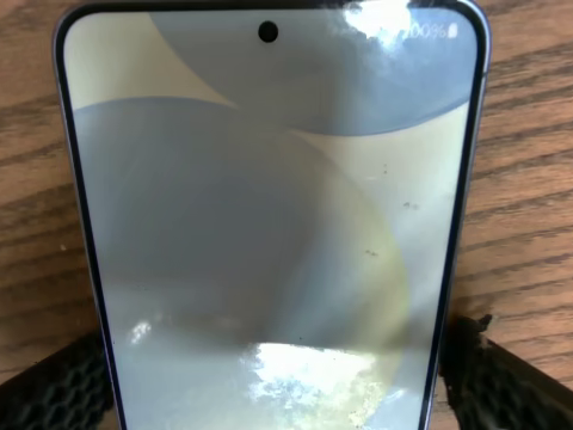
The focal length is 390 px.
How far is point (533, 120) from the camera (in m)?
0.078
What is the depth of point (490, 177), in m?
0.082
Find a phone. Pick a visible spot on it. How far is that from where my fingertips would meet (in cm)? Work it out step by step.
Where the fingertips would meet: at (263, 353), depth ≈ 9.5 cm
Phone: at (272, 117), depth ≈ 6.9 cm
Forward = object depth − fingertip depth = 6.9 − 9.5 = -2.6 cm
Right of the fingertips ≈ 0.2 cm
Down from the fingertips ≈ -5.1 cm
Total distance = √(forward² + right² + down²) = √((-2.6)² + 0.2² + (-5.1)²) = 5.7 cm
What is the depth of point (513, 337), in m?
0.096
